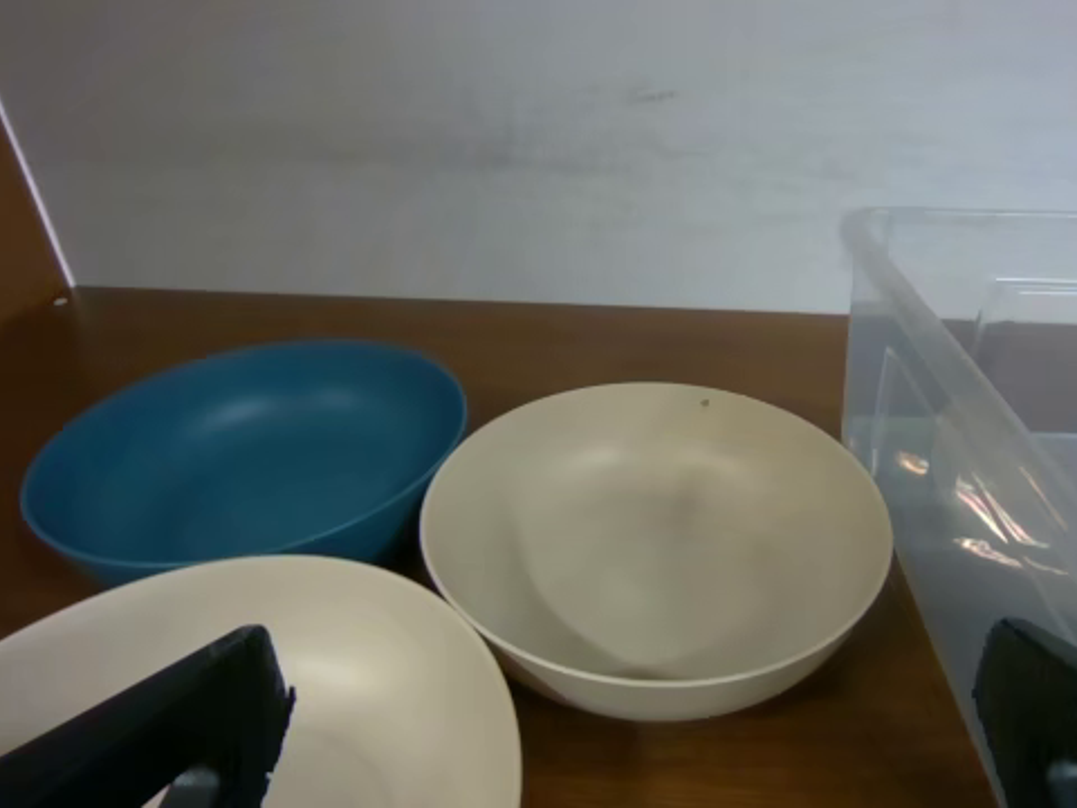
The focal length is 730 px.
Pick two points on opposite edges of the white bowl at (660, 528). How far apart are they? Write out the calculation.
True size ≈ 18.3 cm
Opposite edges: (425, 552), (889, 552)
Apparent size = 889 - 425 = 464 px
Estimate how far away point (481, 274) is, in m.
0.624
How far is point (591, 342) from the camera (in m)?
0.568
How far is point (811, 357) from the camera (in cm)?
54.7
